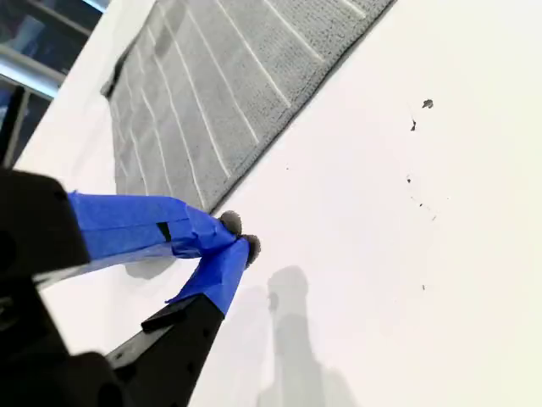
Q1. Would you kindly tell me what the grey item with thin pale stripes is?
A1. It looks like a cloth or towel lying on the white surface.

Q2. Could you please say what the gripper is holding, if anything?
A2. The gripper doesn't appear to be holding anything.

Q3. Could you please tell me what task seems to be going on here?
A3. Possibly folding or wiping with a cloth

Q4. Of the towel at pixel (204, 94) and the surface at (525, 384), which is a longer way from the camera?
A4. towel at pixel (204, 94)

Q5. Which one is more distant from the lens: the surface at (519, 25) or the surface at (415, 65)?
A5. surface at (415, 65)

